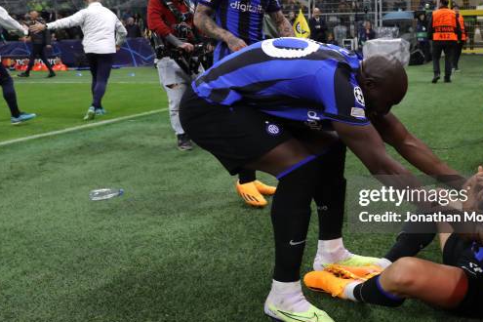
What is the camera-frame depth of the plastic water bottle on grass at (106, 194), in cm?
485.9
